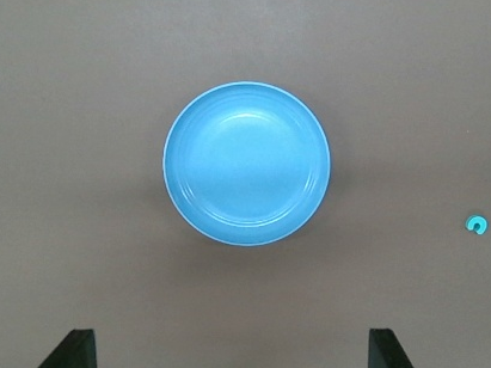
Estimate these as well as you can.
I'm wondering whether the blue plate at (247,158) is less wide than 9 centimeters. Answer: no
